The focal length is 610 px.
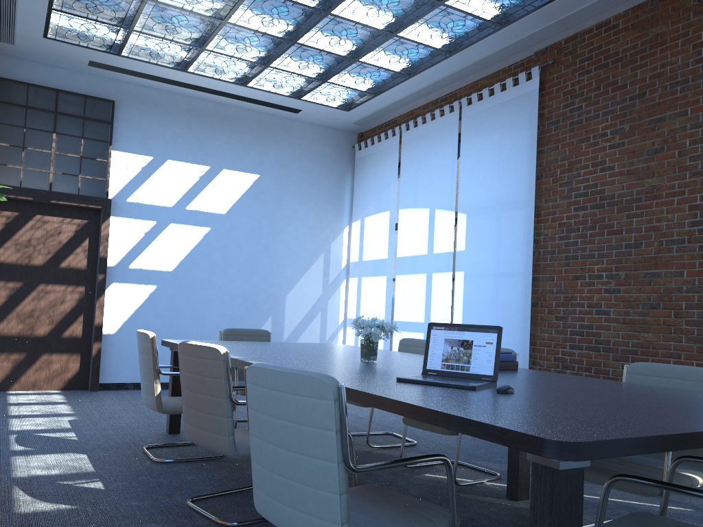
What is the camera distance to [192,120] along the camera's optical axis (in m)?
8.36

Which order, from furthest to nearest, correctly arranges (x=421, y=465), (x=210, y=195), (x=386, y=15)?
(x=210, y=195) → (x=386, y=15) → (x=421, y=465)

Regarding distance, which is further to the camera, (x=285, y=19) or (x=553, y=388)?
(x=285, y=19)

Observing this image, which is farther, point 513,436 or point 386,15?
point 386,15

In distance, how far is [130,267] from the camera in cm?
793

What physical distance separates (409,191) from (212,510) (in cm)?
568

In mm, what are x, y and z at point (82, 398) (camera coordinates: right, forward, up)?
(-3105, 7011, -1275)

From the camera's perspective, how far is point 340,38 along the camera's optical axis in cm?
640

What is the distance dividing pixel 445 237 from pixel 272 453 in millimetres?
5689

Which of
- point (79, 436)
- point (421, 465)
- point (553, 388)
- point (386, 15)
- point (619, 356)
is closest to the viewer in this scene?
point (553, 388)

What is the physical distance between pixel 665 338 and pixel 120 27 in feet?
19.9

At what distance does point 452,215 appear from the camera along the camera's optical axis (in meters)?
7.37

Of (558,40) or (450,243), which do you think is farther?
(450,243)

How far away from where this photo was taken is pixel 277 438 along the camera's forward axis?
2.03 meters

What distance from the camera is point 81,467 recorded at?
4.07 metres

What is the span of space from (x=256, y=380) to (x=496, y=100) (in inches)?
222

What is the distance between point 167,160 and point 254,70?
179 cm

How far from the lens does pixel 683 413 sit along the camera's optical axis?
7.26 feet

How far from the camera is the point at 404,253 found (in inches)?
322

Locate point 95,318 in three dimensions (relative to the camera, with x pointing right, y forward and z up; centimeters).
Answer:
(-321, 762, -39)

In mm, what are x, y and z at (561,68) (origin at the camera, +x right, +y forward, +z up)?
(2115, 6133, 2214)

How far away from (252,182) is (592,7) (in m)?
4.98

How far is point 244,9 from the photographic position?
5.89m
